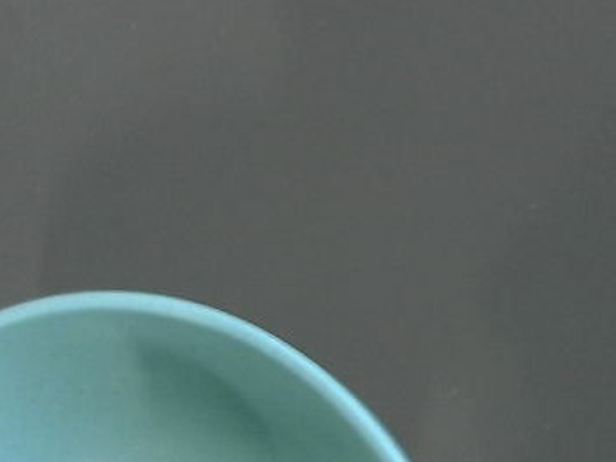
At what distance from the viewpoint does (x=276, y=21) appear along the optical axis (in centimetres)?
26.9

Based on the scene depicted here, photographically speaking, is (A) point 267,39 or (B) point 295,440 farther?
(A) point 267,39

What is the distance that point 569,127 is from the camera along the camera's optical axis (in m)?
0.23

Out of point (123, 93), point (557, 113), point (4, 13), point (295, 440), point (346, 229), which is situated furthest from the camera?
point (4, 13)

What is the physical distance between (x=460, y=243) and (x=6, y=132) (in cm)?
17.7

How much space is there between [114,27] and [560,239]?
17.3 cm

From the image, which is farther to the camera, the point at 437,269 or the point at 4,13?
the point at 4,13

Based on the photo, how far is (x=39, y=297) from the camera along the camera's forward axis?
0.30m

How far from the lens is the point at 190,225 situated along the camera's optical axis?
278 mm

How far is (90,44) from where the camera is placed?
298mm

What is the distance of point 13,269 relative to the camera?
1.008 feet

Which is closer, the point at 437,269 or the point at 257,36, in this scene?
the point at 437,269

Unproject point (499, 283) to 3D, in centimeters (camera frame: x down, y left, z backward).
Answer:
(1.6, -5.6, -23.5)

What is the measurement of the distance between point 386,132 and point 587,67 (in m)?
0.06

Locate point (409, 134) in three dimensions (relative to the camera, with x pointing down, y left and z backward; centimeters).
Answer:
(-3.0, -3.1, -24.8)

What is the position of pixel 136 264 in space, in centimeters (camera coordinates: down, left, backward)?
(1.1, 5.8, -28.6)

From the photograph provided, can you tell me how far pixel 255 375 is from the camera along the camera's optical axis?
0.694ft

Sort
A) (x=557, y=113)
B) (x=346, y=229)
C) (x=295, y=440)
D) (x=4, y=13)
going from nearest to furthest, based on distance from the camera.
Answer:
1. (x=295, y=440)
2. (x=557, y=113)
3. (x=346, y=229)
4. (x=4, y=13)

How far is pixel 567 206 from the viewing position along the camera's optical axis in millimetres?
228

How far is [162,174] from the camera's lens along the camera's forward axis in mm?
284

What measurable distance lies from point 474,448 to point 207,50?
0.16 meters

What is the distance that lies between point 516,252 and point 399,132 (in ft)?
0.17
